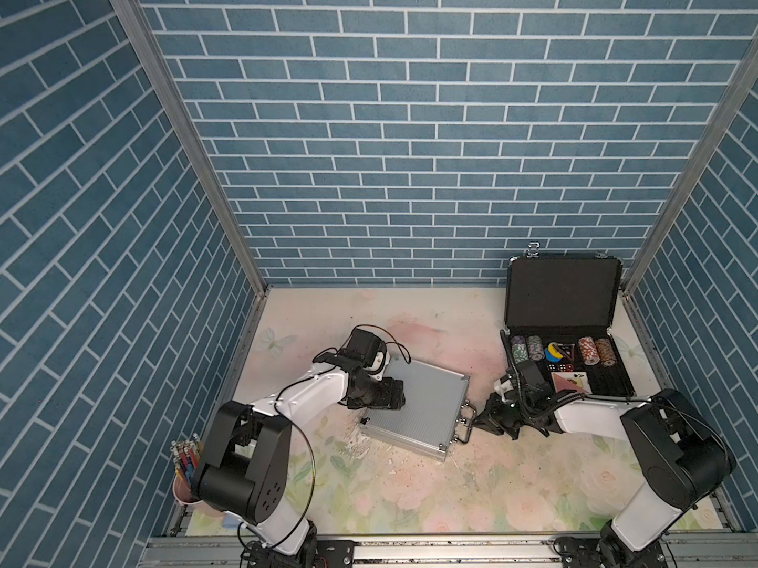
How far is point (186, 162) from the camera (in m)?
0.908
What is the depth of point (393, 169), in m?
0.968
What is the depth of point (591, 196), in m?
1.030
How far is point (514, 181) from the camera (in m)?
0.994
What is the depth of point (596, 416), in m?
0.596
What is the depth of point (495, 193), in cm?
102.0
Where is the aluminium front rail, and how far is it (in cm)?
(165, 566), 76.1 cm
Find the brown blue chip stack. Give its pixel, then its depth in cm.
(607, 356), 102.2 cm
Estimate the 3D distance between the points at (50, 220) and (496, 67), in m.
0.820
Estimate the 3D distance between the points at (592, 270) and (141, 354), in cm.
104.8
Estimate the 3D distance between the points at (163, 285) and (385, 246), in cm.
56.6
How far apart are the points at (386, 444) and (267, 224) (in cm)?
69.4
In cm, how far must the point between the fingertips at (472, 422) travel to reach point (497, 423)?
10.2
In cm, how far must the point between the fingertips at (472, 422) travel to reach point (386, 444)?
21.0
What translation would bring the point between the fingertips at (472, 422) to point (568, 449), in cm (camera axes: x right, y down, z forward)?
22.3, 5.8, -2.0
